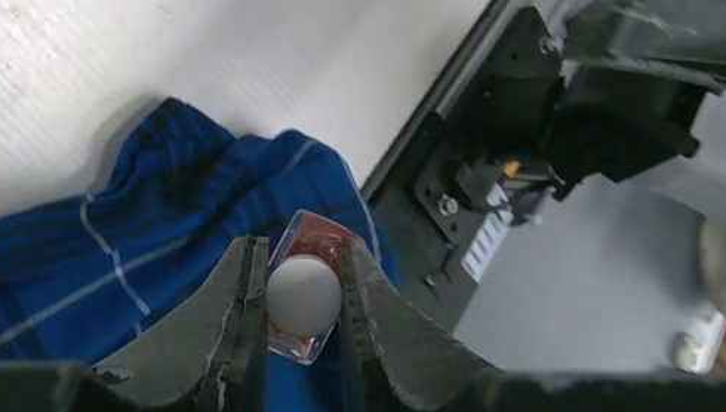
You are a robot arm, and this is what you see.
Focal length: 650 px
[request] Camera-to-spot at pixel (557, 22) range? Round it.
[reply] 55 centimeters
[request] What's the depth to the spot at pixel (384, 68)? Round it.
[reply] 43 centimeters
[request] The spot at pixel (95, 261) — depth? Round it.
[reply] 27 centimeters
[request] Guess how far the spot at pixel (714, 172) is from the lens. Round it.
[reply] 36 centimeters
